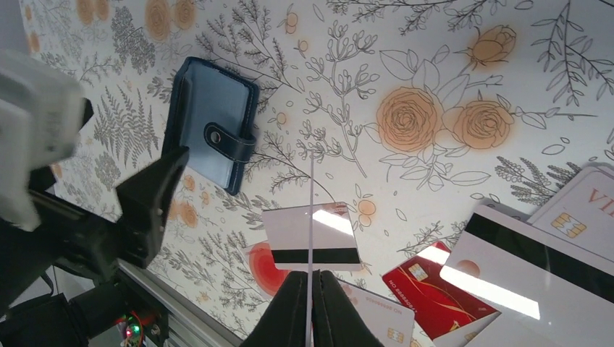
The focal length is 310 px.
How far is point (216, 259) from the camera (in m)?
0.331
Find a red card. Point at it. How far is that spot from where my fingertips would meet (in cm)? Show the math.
Where the fingertips would meet: at (314, 286), depth ≈ 9.5 cm
Red card: at (446, 307), depth ≈ 20.0 cm
Forward = object depth − fingertip depth = 20.0 − 9.5 = 10.5 cm
Right of the fingertips ≈ 8.8 cm
Down from the fingertips ≈ 5.1 cm
Distance = √(forward² + right² + down²) = √(10.5² + 8.8² + 5.1²) = 14.6 cm
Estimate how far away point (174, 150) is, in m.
0.224
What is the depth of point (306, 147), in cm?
23.4
